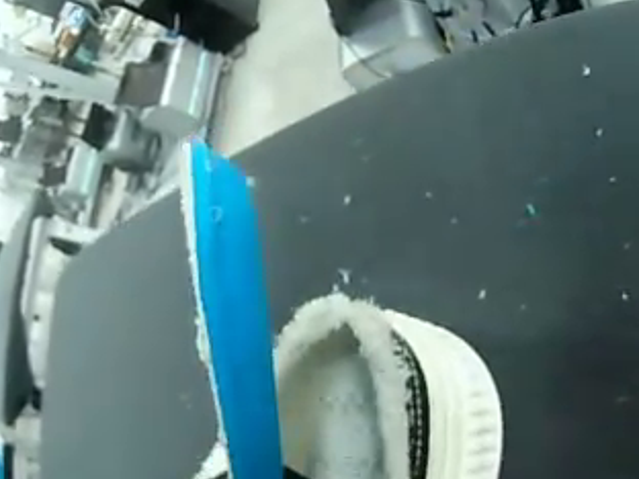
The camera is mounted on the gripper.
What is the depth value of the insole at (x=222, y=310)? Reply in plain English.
The depth is 83 mm.
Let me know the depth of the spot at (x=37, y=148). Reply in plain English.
3145 mm.
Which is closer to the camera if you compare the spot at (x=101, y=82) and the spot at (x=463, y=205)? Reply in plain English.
Going with the spot at (x=463, y=205).
